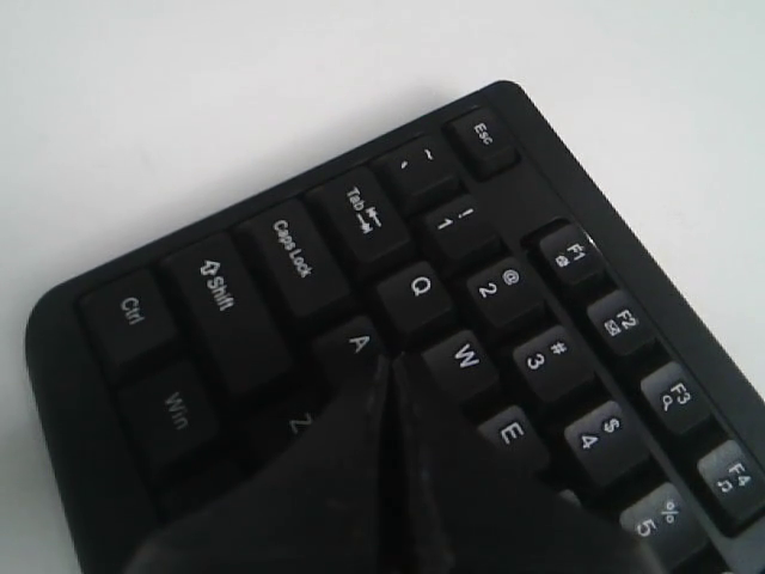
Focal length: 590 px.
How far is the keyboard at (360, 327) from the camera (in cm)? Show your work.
Physical size ≈ 15.6 cm
Endpoints: (28, 327), (705, 327)
Size in pixels = 705 − 28 = 677 px
Distance = focal length × physical size / size in pixels = 590 × 15.6 / 677 = 13.6 cm
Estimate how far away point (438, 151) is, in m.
0.151
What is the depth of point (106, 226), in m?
0.158
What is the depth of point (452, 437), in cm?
8.2
